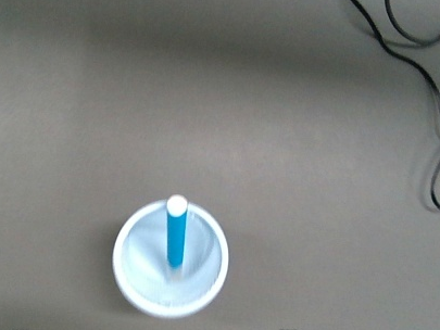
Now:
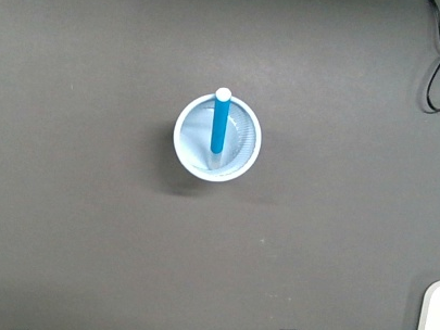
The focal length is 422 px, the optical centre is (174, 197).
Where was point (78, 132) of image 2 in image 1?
[5, 233]
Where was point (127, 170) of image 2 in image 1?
[65, 281]
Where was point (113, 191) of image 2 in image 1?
[47, 307]
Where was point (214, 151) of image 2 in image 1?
[172, 263]
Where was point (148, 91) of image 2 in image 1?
[93, 183]
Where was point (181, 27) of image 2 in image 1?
[136, 107]
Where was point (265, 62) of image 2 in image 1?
[237, 149]
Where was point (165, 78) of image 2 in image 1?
[115, 168]
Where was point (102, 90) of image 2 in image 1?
[36, 181]
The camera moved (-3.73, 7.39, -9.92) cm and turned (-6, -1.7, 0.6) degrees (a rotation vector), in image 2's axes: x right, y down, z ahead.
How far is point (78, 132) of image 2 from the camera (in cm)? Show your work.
Match in image 1: (5, 233)
Lens distortion: small
Corrected for the turn = (5, 233) rotated by (6, 1.7, -0.6) degrees = (20, 190)
Disparity in x = 20 - 78 = -58 px
Pixels from centre = 20 - 174 = -154 px
Depth = (focal length * move right - pixels from centre * move ahead) / disparity = (422 * (-3.73) - (-154) * (-9.92)) / (-58) = (-1574.06 - 1527.68) / (-58) = -3101.74 / (-58) = 53.5 cm
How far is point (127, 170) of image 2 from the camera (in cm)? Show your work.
Match in image 1: (65, 281)
Lens distortion: small
Corrected for the turn = (65, 281) rotated by (6, 1.7, -0.6) degrees = (80, 236)
Disparity in y = 236 - 170 = 66 px
Pixels from centre = 236 - 197 = 39 px
Depth = (focal length * move down - pixels from centre * move ahead) / disparity = (422 * 7.39 - 39 * (-9.92)) / 66 = (3118.58 - (-386.88)) / 66 = 3505.46 / 66 = 53.1 cm
